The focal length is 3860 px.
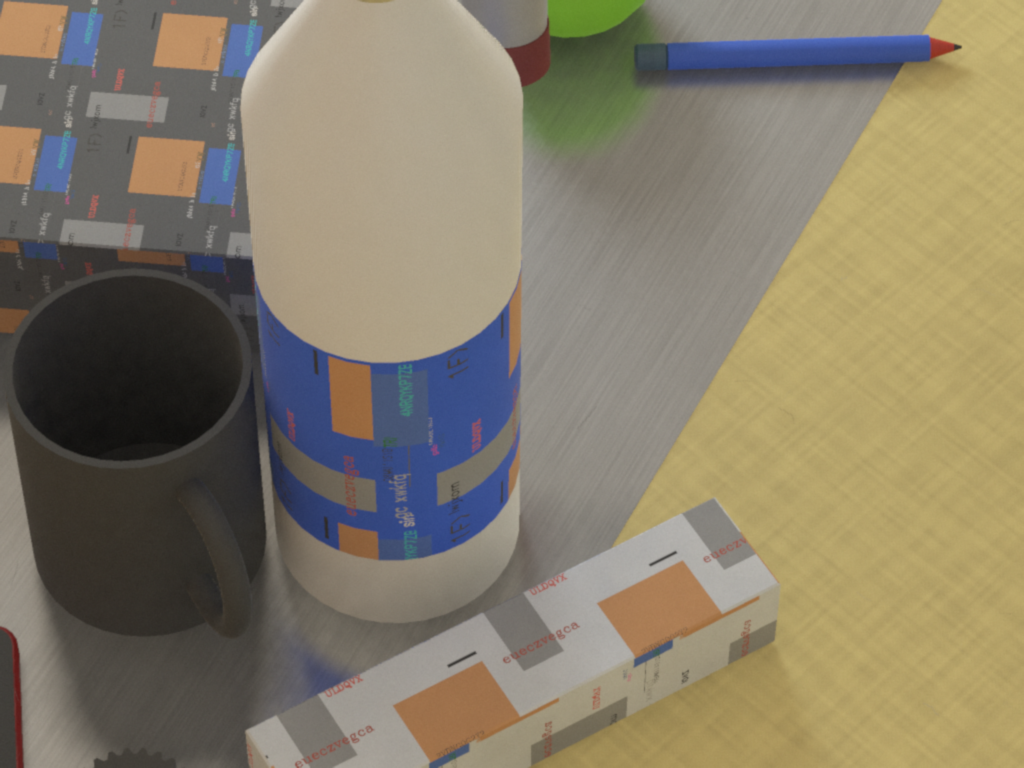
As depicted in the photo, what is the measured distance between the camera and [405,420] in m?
1.266

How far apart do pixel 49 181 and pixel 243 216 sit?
73 mm

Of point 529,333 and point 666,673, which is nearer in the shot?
point 666,673

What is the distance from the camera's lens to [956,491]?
139.9 cm

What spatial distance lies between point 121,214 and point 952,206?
1.049 ft

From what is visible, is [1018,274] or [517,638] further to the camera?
[1018,274]

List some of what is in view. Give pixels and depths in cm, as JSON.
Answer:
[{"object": "mug", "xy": [131, 402], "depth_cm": 138.4}]

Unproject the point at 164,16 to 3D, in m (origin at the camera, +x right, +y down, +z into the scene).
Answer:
(-0.131, -0.138, 1.455)

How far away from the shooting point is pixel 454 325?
123.3cm

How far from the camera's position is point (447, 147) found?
1.174m

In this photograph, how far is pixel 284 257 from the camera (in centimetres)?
121.6

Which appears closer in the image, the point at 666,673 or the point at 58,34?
the point at 666,673

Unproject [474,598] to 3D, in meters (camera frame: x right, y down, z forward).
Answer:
(-0.013, 0.076, 1.370)

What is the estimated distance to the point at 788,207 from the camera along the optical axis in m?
1.476

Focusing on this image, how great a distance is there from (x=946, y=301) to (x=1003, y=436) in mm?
64

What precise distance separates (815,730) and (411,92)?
0.305 metres

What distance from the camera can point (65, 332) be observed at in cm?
133.6

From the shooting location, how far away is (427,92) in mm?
1164
